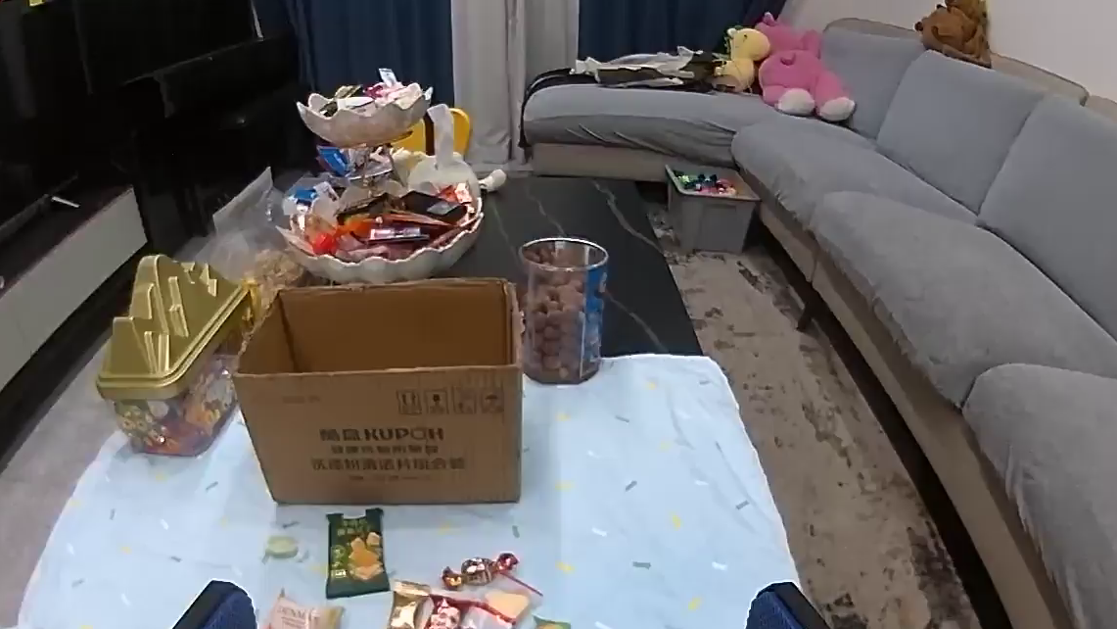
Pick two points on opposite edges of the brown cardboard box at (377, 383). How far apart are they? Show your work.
Actual span: about 20.5 cm
Opposite edges: (375, 286), (381, 502)
Span in the image = sqrt((381 - 375)^2 + (502 - 286)^2) = 216 px
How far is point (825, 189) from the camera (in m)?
1.279
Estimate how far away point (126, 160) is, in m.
1.592
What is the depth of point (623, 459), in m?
0.580
